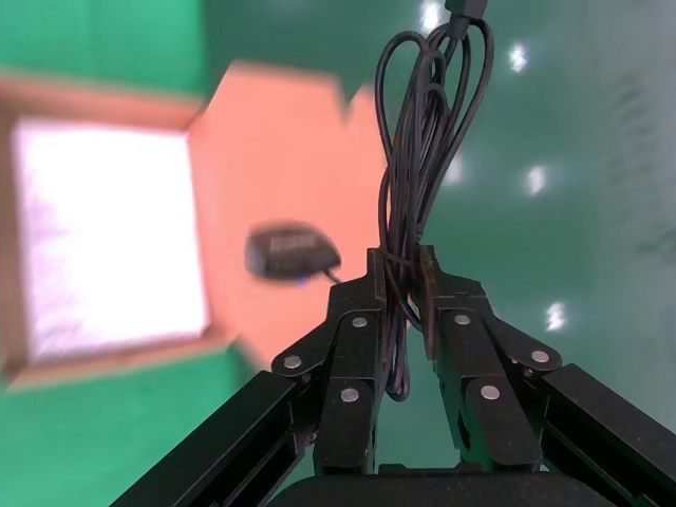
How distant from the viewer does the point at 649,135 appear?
121.6cm

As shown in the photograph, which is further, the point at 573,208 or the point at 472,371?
the point at 573,208

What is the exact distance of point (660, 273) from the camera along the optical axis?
107.7 centimetres

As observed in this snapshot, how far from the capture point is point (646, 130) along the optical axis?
1.22 m

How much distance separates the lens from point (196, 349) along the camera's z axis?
1.476 ft

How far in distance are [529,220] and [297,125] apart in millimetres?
494

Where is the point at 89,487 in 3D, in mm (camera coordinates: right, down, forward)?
(-208, 197, 398)

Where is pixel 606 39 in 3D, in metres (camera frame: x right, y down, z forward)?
(0.713, -0.568, 1.168)

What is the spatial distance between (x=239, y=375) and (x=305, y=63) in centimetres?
40.1

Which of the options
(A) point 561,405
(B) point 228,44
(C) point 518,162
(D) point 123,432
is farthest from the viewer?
(C) point 518,162

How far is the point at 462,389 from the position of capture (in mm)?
90

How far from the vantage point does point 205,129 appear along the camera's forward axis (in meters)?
0.47

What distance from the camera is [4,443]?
0.37 m

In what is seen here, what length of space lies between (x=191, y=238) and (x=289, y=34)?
0.31 m

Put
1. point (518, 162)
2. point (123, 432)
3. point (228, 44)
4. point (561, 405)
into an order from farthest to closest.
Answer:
point (518, 162)
point (228, 44)
point (123, 432)
point (561, 405)

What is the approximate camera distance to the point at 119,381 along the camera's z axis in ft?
1.40

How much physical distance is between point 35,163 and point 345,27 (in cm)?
44.6

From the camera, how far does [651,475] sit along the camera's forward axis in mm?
70

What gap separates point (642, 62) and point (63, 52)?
4.804ft

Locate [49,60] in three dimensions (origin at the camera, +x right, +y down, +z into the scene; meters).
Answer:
(-0.260, -0.174, 0.435)

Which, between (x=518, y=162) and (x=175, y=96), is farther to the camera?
(x=518, y=162)

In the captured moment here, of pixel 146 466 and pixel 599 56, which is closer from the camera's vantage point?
pixel 146 466

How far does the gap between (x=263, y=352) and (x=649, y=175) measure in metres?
1.19
